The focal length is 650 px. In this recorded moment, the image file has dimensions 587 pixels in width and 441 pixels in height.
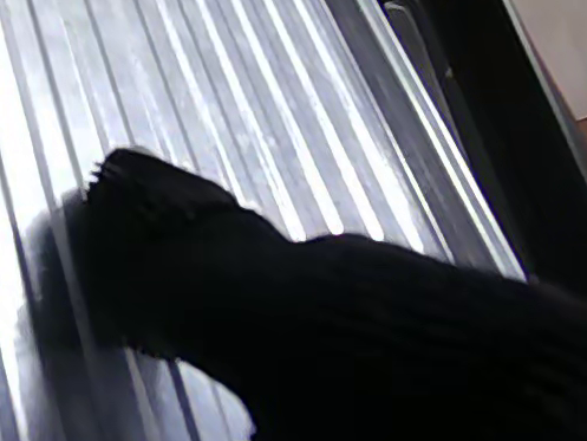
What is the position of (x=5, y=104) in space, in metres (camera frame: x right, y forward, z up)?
(-0.050, 0.104, 0.020)

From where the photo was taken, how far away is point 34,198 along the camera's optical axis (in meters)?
0.10

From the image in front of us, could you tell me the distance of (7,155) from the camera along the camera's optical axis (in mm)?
100

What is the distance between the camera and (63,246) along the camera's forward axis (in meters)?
0.10

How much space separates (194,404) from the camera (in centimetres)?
10.8

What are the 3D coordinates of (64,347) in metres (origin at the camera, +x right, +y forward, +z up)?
(-0.034, 0.093, -0.019)

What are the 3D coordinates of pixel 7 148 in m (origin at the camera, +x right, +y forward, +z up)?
(-0.047, 0.100, 0.012)

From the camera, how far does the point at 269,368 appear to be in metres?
0.07

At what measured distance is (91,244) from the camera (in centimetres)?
10.4

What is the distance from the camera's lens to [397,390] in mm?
67

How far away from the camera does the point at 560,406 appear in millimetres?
61

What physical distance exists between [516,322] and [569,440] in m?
0.01

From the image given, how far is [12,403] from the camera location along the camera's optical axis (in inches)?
3.23
